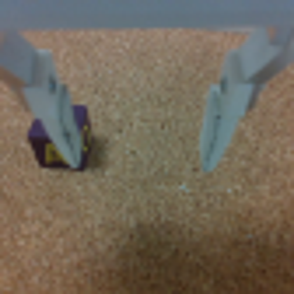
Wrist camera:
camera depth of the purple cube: 26.5 cm
